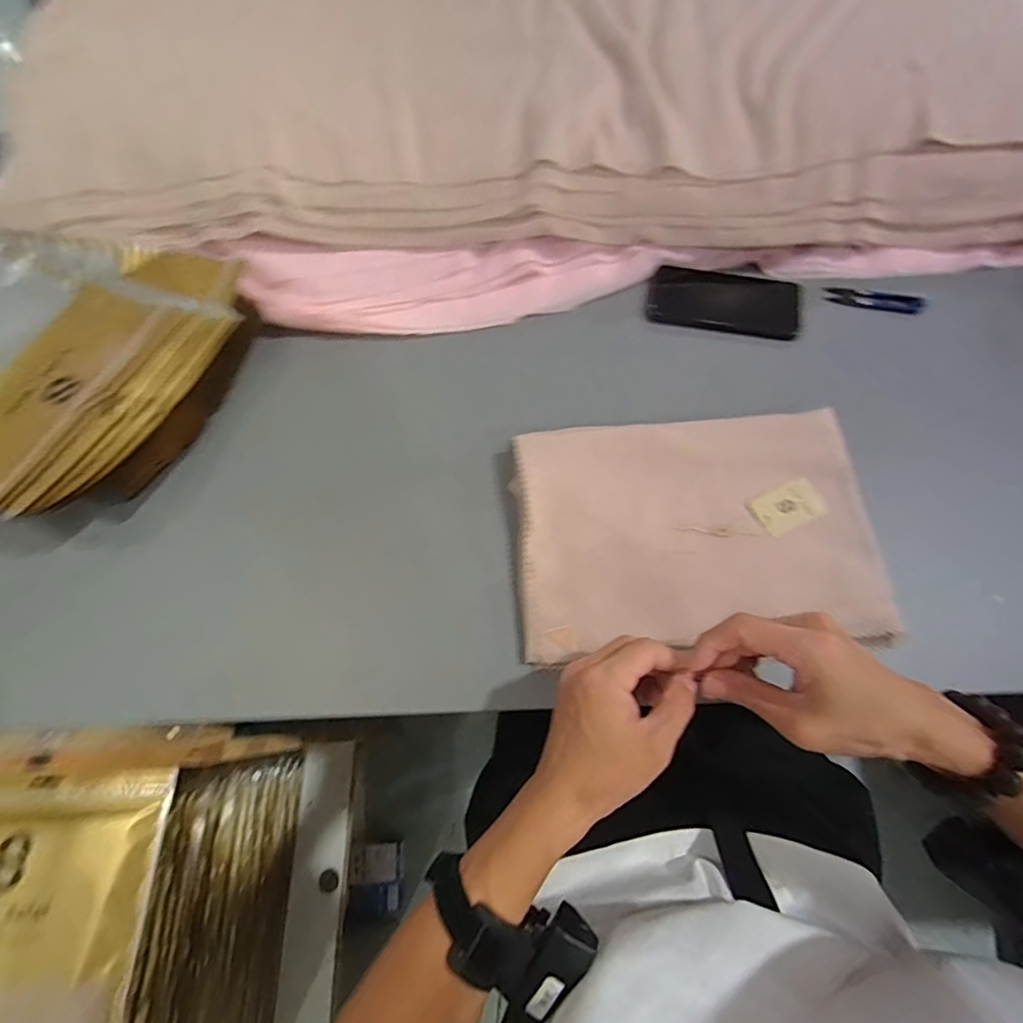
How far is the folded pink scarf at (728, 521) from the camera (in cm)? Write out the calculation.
Opposite edges: (516, 555), (873, 529)
Actual size: about 32.5 cm
Size in pixels = sqrt((873 - 516)^2 + (555 - 529)^2) = 358 px
Focal length: about 500 px
Depth = focal length * actual size / size in pixels = 500 * 32.5 / 358 = 45.4 cm
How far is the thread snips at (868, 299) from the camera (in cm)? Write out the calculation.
Opposite edges: (823, 294), (926, 307)
Actual size: about 12.1 cm
Size in pixels = sqrt((926 - 823)^2 + (307 - 294)^2) = 104 px
Depth = focal length * actual size / size in pixels = 500 * 12.1 / 104 = 58.2 cm
